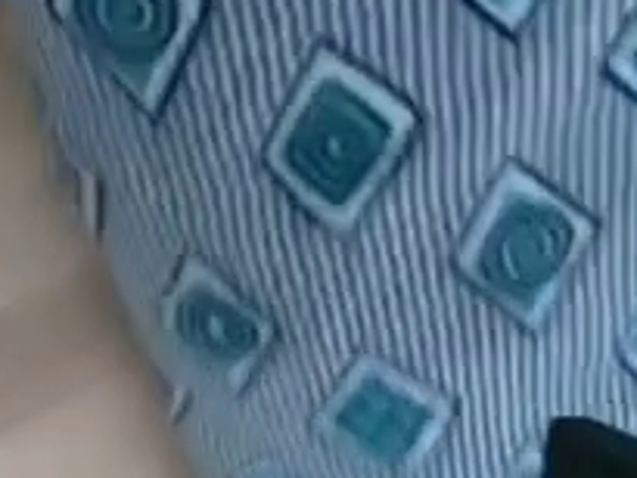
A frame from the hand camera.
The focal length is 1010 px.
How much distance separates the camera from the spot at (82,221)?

16.2 centimetres.

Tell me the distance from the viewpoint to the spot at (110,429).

19.2 centimetres.

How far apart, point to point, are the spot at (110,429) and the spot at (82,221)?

5.0 centimetres.

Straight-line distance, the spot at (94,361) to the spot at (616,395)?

8.8 centimetres.

